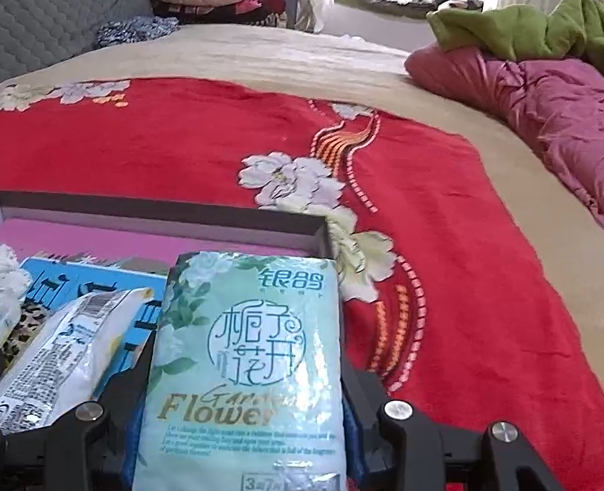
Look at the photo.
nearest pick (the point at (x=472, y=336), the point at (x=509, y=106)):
The point at (x=472, y=336).
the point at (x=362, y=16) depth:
2.315 m.
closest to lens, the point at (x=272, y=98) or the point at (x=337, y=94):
The point at (x=272, y=98).
